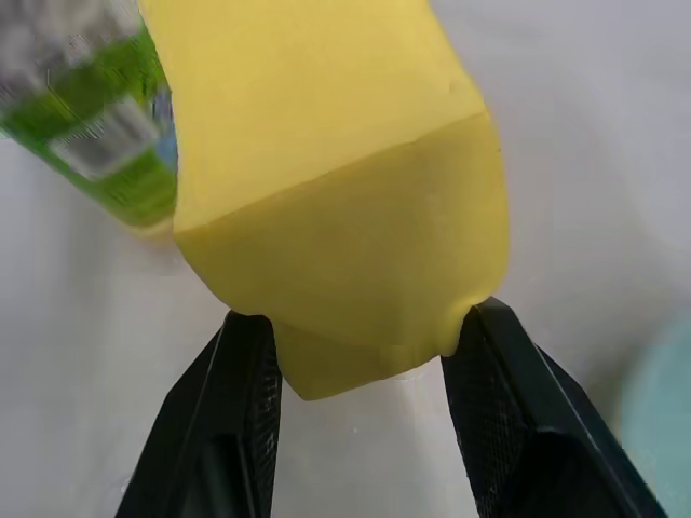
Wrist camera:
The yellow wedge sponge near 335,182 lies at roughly 5.8 centimetres from the camera.
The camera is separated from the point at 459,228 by 6.4 centimetres.
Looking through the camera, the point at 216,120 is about 6.6 centimetres away.
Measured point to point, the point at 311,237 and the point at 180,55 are 4.2 centimetres apart.
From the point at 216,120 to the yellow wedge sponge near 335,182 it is 2.3 centimetres.
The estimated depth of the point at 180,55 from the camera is 7.3 centimetres.
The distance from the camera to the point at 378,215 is 6.0 centimetres.
